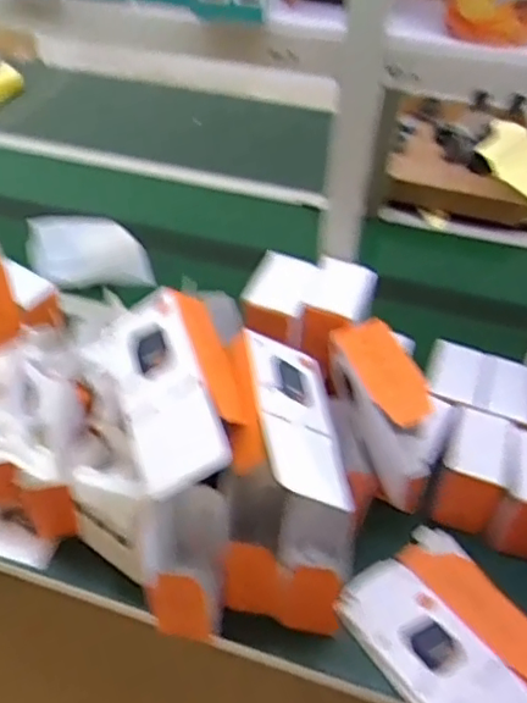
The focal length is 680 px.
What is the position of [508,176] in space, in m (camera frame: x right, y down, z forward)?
(0.458, -0.329, 1.272)

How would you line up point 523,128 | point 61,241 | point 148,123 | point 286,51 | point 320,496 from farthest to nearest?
1. point 148,123
2. point 523,128
3. point 61,241
4. point 286,51
5. point 320,496

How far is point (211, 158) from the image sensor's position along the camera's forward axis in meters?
1.45

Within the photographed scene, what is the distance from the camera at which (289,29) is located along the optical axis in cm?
72.3

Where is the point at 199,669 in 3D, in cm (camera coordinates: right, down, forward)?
(-12.3, 60.1, 136.5)

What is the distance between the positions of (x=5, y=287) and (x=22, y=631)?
2.975ft

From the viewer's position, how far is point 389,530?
0.85m

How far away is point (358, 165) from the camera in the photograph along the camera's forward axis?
0.77 m

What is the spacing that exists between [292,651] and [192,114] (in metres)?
1.06

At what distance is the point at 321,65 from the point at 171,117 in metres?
0.78

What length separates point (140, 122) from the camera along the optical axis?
1443 millimetres

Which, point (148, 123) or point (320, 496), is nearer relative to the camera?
point (320, 496)

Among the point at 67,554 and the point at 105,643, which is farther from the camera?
the point at 105,643

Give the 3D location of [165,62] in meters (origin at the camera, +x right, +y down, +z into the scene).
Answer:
(-0.330, -0.971, 2.216)

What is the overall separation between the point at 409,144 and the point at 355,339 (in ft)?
2.57

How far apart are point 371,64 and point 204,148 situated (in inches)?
31.54

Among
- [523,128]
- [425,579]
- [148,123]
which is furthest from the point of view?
[148,123]

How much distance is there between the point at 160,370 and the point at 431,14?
46.6cm

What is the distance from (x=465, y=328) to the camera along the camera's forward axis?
115.0 centimetres

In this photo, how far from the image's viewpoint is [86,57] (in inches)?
93.11

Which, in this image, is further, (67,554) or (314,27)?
(67,554)

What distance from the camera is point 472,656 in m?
0.74

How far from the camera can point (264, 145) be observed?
1383 millimetres
